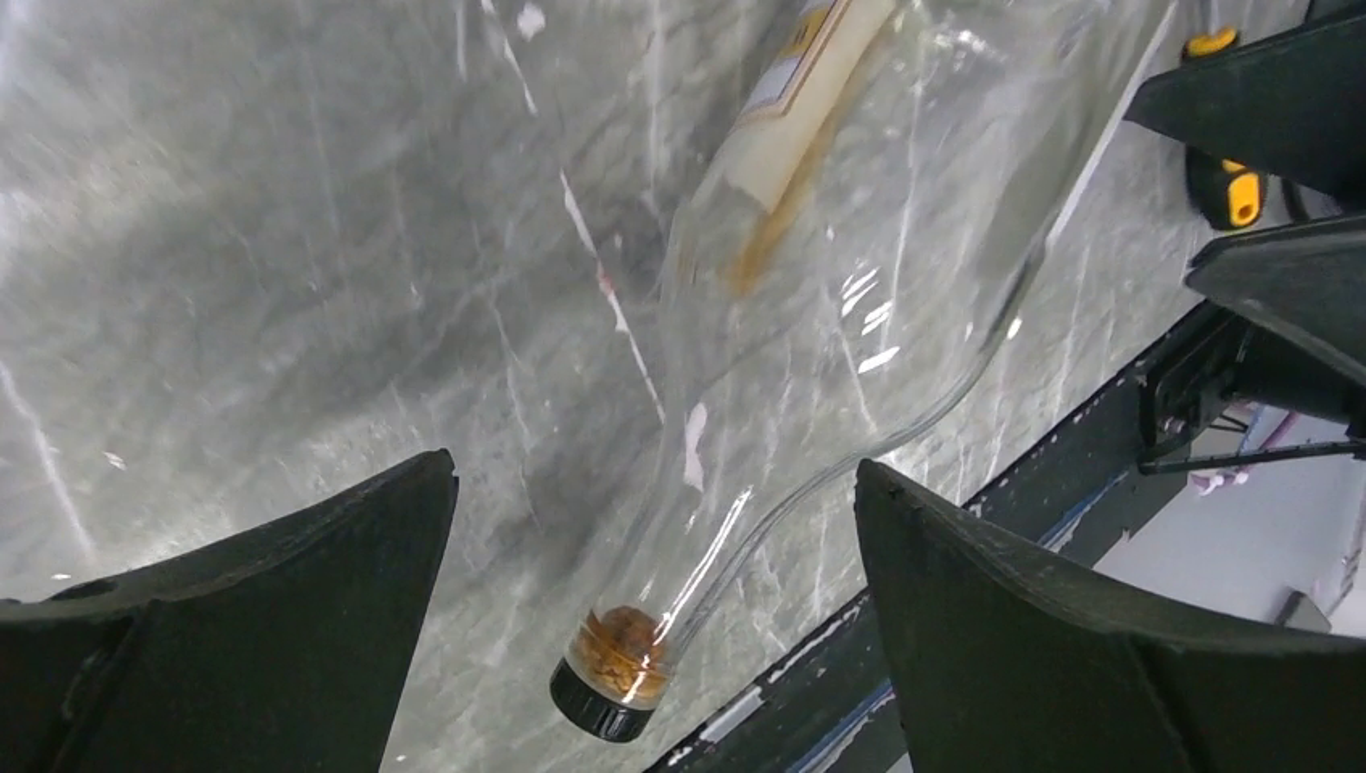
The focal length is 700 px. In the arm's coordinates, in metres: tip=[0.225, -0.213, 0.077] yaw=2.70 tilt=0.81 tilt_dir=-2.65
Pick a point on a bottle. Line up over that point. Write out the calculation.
Bottle: at (851, 322)
Spot straight below the gripper: (539, 397)
Error right in the picture ≈ 0.122 m
Error up in the picture ≈ 0.013 m
Picture right, in the arm's axes = (cos(yaw), sin(yaw)) = (cos(2.70), sin(2.70)) = (-0.904, 0.427)
Picture up, in the arm's axes = (-sin(yaw), cos(yaw)) = (-0.427, -0.904)
Move = error right × picture right + error up × picture up = 0.122 × (-0.904, 0.427) + 0.013 × (-0.427, -0.904) = (-0.116, 0.040) m
Goal = tip + move = (0.225, -0.213) + (-0.116, 0.040) = (0.109, -0.173) m
Length of the move = √((-0.116)² + 0.040²) = 0.123 m
Lined up before moving (within 0.02 m)? 0.123 ≥ 0.02, so no
